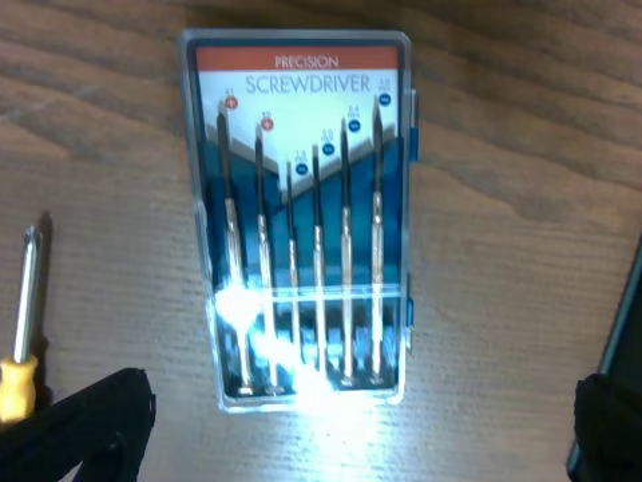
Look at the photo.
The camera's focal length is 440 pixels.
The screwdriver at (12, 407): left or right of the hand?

left

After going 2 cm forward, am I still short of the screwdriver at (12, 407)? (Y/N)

Y

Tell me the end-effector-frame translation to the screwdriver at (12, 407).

left by 12.8 cm / down by 5.0 cm / forward by 4.2 cm

